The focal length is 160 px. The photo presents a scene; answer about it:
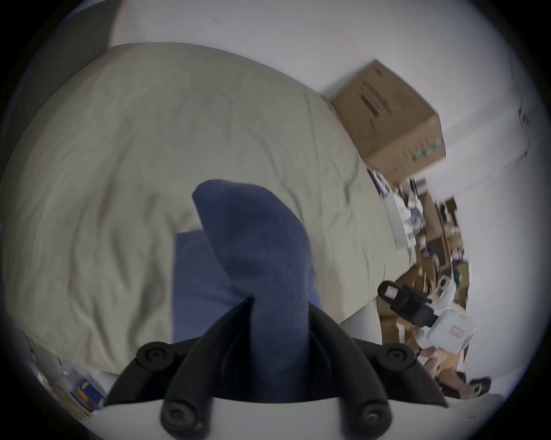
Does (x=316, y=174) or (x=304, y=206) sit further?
(x=316, y=174)

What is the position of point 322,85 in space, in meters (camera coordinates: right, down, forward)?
(0.312, -0.903, 0.813)

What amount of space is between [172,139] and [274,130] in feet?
0.880

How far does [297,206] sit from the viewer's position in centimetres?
34.3

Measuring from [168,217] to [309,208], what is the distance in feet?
0.926

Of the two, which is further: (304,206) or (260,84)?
(260,84)

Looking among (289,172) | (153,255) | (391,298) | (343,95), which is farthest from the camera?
(343,95)

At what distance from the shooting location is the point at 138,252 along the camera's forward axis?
0.164m

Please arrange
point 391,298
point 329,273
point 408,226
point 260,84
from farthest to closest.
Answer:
1. point 408,226
2. point 260,84
3. point 329,273
4. point 391,298

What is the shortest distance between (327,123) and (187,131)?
24.94 inches

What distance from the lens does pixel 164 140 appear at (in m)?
0.230

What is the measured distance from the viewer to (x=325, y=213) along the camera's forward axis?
0.386 m

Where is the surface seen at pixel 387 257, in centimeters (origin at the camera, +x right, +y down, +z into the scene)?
(43.1, 14.2, 52.5)

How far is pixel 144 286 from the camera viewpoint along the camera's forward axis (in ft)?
0.506

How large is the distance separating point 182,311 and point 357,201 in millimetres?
557

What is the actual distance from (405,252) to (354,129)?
2.446 feet

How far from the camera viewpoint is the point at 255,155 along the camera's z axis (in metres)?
0.332

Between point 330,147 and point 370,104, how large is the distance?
0.528 meters

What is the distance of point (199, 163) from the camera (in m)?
0.256

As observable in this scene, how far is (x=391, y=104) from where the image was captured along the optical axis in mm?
558

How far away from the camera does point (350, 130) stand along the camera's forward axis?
31.36 inches

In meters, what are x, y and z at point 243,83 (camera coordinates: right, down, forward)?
(-0.113, -0.483, 0.432)

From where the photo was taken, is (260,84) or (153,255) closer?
(153,255)
